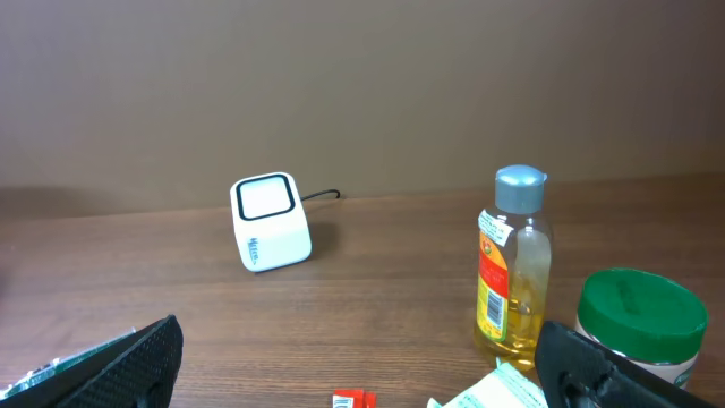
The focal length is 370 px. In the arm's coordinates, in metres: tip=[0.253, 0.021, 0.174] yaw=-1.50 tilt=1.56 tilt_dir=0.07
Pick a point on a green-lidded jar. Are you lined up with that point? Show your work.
Green-lidded jar: pixel (640, 323)
Where the gripper would land, going straight down: below the image
Error right in the image ≈ 0.153 m
Error up in the image ≈ 0.090 m
Image right, in the arm's axes = (cos(yaw), sin(yaw)) = (cos(-1.50), sin(-1.50)) = (0.071, -0.997)
Image up, in the arm's axes = (-sin(yaw), cos(yaw)) = (0.997, 0.071)
Move = error right * image right + error up * image up = 0.153 * (0.071, -0.997) + 0.090 * (0.997, 0.071) = (0.101, -0.146) m
Goal = tip + move = (0.253, 0.021) + (0.101, -0.146) = (0.354, -0.125) m
Distance to move = sqrt(0.101^2 + (-0.146)^2) = 0.178 m
Lined up (within 0.02 m)? 0.178 >= 0.02, so no
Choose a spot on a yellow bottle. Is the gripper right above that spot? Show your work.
Yellow bottle: pixel (512, 272)
Where the gripper would land, going straight down: below the image
Error right in the image ≈ 0.102 m
Error up in the image ≈ 0.150 m
Image right, in the arm's axes = (cos(yaw), sin(yaw)) = (cos(-1.50), sin(-1.50)) = (0.071, -0.997)
Image up, in the arm's axes = (-sin(yaw), cos(yaw)) = (0.997, 0.071)
Move = error right * image right + error up * image up = 0.102 * (0.071, -0.997) + 0.150 * (0.997, 0.071) = (0.157, -0.091) m
Goal = tip + move = (0.253, 0.021) + (0.157, -0.091) = (0.410, -0.070) m
Distance to move = sqrt(0.157^2 + (-0.091)^2) = 0.181 m
Lined up (within 0.02 m)? 0.181 >= 0.02, so no
